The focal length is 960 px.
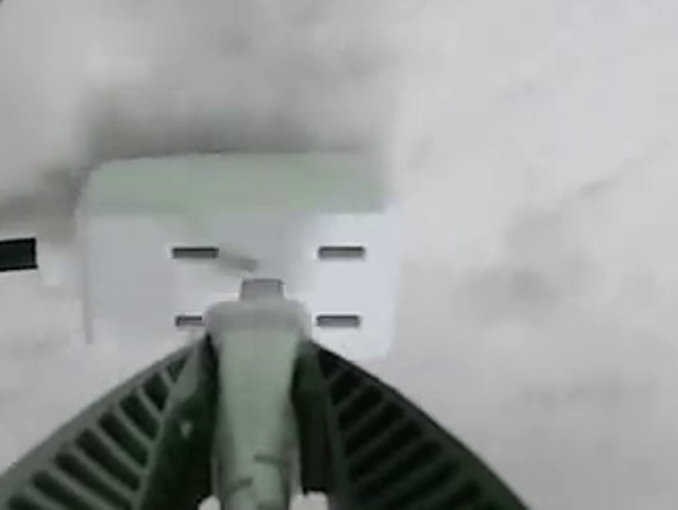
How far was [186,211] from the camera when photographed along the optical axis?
0.526 ft

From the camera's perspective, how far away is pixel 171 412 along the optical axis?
112 millimetres

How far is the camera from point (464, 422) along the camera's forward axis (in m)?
0.204

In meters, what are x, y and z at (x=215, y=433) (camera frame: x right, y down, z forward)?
(-0.015, 0.022, 0.121)

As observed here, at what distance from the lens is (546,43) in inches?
6.45

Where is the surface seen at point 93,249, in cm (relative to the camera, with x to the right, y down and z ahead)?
(-4.2, -0.1, 16.2)

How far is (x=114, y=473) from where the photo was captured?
0.102 m

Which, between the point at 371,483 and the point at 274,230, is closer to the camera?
the point at 371,483

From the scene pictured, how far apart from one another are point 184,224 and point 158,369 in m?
0.045

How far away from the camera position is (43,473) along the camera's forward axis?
10.0 cm

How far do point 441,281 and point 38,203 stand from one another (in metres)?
0.076

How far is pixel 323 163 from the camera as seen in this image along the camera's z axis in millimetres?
168

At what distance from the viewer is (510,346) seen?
19.5 centimetres

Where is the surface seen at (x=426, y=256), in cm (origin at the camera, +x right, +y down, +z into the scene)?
(1.6, 0.0, 18.1)

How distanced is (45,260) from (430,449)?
91 millimetres

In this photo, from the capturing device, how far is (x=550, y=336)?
19.5cm

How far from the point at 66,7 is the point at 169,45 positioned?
0.68 inches

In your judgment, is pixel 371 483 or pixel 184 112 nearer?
pixel 371 483

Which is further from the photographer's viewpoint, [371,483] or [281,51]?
[281,51]

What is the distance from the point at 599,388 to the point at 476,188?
0.056 m

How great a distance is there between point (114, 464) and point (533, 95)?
3.97 inches
